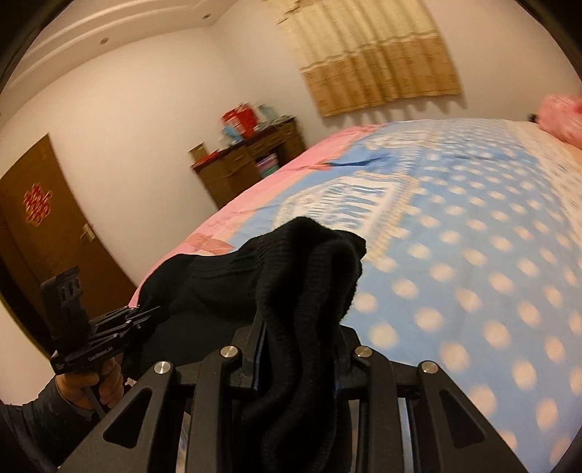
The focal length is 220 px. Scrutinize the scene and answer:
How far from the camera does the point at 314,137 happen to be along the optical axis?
2375 millimetres

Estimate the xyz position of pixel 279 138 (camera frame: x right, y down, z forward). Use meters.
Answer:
(-0.146, -1.207, 2.187)

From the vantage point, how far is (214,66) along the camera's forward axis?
1.971m

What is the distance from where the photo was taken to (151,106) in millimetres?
1627

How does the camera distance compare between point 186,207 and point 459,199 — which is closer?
point 459,199

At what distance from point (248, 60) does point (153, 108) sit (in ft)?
4.296

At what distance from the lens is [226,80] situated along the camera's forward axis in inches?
83.66

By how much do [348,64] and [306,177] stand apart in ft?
5.666

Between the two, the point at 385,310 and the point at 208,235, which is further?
the point at 208,235

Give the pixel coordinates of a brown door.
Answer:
[44,226]

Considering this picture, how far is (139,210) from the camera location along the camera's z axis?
5.837 ft

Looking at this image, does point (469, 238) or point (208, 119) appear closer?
point (469, 238)

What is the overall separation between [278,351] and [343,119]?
8.067 feet

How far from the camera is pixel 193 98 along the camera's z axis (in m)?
1.920

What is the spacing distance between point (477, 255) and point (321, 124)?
2430mm

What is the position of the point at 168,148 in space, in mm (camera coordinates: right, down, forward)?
(-1280, -1046, 1875)

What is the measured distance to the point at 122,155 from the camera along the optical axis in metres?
1.550

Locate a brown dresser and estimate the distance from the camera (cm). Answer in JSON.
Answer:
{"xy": [247, 160], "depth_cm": 193.9}

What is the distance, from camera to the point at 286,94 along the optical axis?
214.1 centimetres
